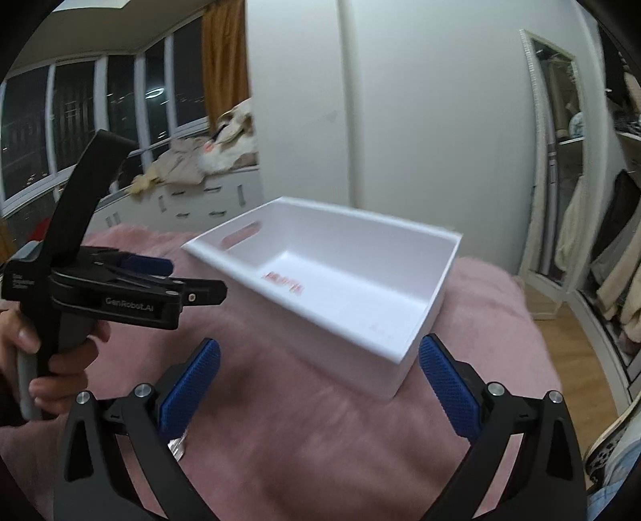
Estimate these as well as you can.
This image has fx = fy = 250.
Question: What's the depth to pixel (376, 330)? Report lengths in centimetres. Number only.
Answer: 26.7

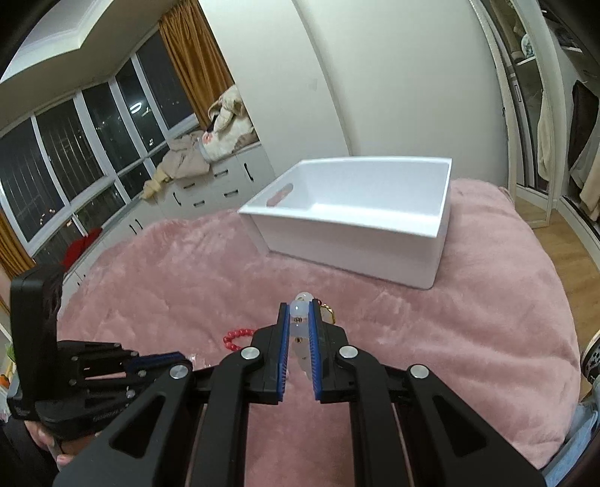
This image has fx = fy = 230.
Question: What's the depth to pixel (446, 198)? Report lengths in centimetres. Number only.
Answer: 22.2

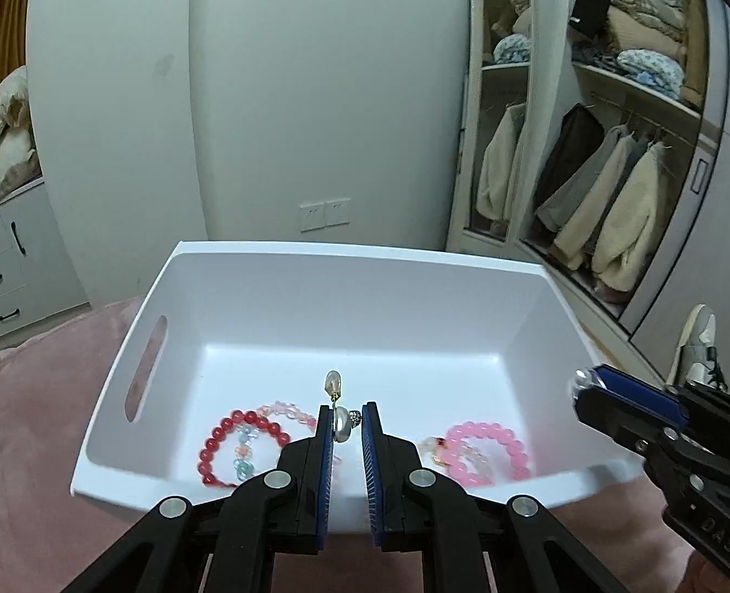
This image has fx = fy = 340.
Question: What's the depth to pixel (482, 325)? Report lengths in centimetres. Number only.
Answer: 27.2

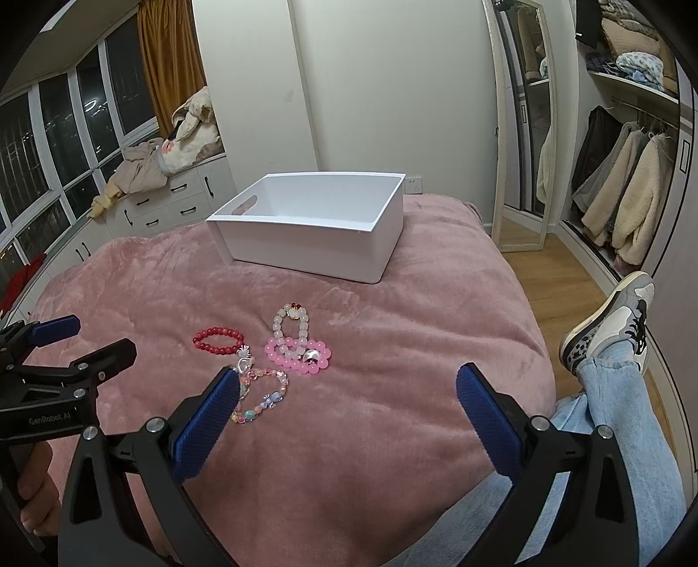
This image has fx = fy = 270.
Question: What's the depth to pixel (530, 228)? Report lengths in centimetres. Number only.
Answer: 138.3

